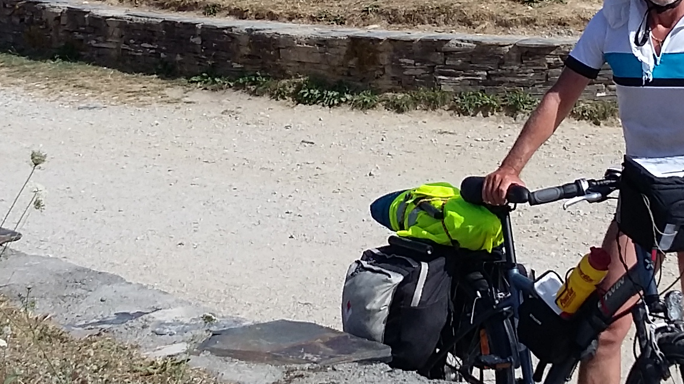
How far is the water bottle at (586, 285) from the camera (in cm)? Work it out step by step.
Opposite edges: (606, 251), (559, 309)
Real size ~ 18.1 cm
Size in the image = sqrt((606 - 559)**2 + (309 - 251)**2) = 75 px
Focal length ~ 1550 px
Depth = focal length * real size / size in the image = 1550 * 18.1 / 75 = 374.1 cm
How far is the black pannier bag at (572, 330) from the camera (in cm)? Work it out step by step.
Opposite edges: (519, 321), (611, 321)
Real size ~ 22.8 cm
Size in the image = 611 - 519 = 92 px
Depth = focal length * real size / size in the image = 1550 * 22.8 / 92 = 384.1 cm
